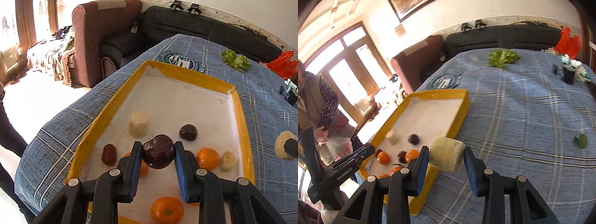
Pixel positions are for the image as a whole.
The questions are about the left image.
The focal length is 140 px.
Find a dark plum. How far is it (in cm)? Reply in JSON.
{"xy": [158, 154], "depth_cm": 10.4}
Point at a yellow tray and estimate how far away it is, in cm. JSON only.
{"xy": [241, 115], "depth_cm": 23.2}
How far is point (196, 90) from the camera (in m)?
0.326
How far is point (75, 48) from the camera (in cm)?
108.8
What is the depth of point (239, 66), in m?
0.497
